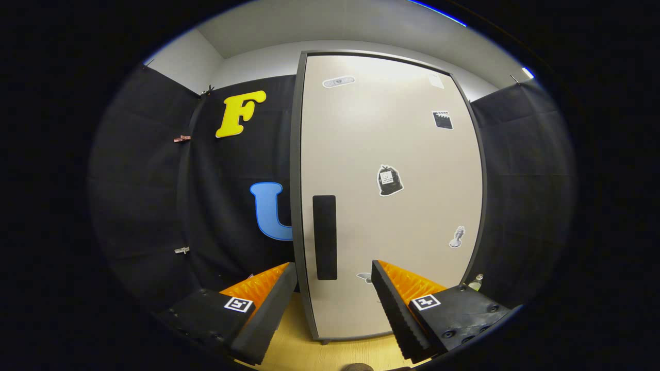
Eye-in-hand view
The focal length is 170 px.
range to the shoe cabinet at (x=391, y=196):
24.3 centimetres
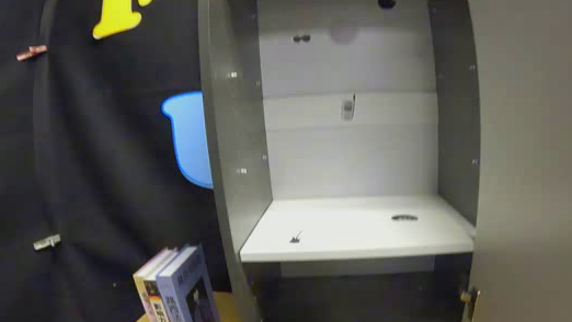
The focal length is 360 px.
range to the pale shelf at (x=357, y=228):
52.2 centimetres
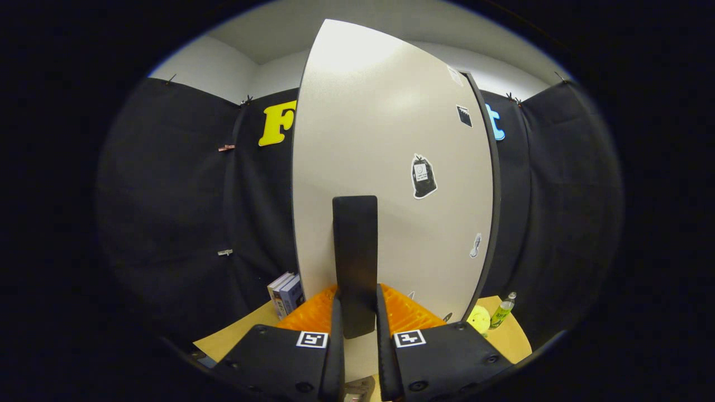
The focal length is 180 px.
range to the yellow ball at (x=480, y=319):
41.4 centimetres
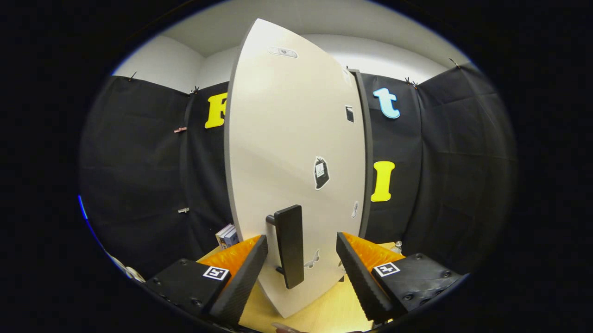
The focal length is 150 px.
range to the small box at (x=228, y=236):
56.2 centimetres
